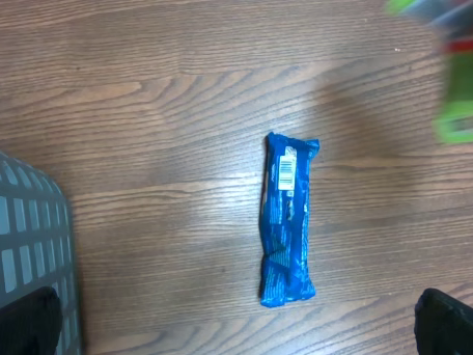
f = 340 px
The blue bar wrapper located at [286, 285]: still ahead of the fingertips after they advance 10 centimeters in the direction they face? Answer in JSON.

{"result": true}

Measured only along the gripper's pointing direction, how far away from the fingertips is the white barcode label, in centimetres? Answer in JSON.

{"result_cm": 27.5}

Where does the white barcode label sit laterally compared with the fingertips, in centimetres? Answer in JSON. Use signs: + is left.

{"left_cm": -5.8}

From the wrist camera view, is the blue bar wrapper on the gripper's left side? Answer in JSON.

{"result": false}

